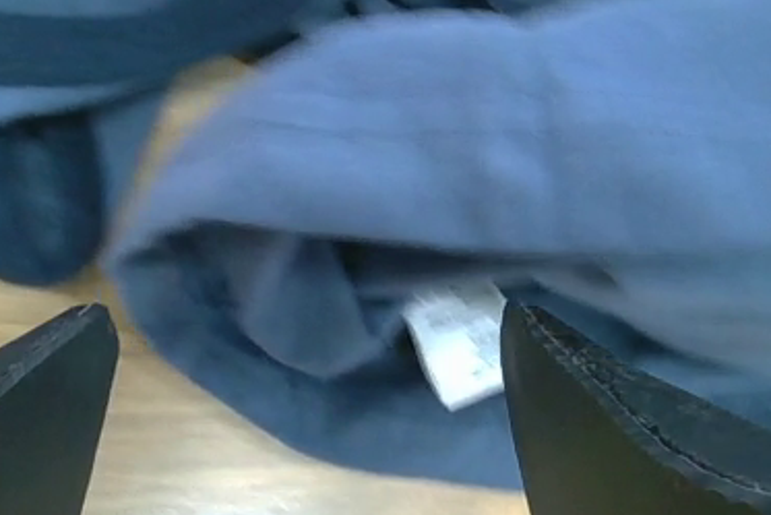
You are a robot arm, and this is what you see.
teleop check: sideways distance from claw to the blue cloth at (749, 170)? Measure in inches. right: 3.1 inches
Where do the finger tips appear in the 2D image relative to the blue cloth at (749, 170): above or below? below
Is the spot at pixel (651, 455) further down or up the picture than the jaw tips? down
